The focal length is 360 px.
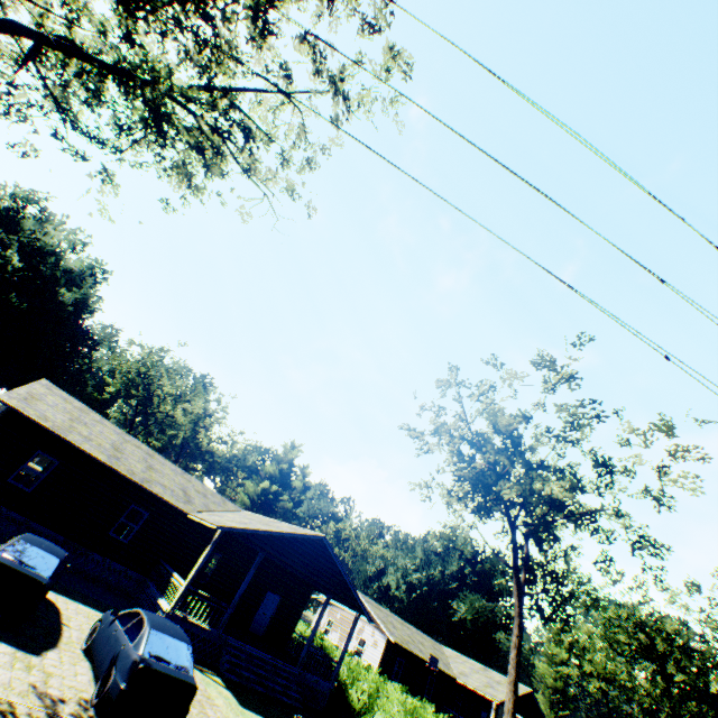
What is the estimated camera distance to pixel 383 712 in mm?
20266

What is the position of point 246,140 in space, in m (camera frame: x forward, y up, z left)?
(14.89, 9.05, 4.68)

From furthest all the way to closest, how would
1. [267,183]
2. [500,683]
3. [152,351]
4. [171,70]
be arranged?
1. [152,351]
2. [500,683]
3. [267,183]
4. [171,70]

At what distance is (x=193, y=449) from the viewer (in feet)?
255

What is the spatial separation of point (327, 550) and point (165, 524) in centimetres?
897

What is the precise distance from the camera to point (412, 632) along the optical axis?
37594mm

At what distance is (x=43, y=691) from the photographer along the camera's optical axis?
7523 mm

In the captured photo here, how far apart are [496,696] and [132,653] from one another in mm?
37478

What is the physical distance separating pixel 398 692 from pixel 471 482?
497 inches

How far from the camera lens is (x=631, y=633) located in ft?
129

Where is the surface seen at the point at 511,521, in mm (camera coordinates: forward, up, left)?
(23516, -10619, -9957)

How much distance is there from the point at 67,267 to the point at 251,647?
8987 cm

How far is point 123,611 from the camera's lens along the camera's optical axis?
1041cm

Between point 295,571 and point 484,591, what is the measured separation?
49.8m

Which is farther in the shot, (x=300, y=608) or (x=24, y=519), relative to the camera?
(x=300, y=608)

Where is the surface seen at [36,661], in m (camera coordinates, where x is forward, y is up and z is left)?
(8.44, -7.11, 7.58)

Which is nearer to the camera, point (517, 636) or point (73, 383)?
point (517, 636)

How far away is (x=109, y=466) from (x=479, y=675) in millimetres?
40088

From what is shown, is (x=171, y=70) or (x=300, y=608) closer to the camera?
(x=171, y=70)

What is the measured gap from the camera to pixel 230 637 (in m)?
16.2

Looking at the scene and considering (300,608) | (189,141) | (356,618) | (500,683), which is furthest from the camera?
(500,683)

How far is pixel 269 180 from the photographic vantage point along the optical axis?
1739 centimetres

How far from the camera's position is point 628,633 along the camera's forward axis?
37781mm
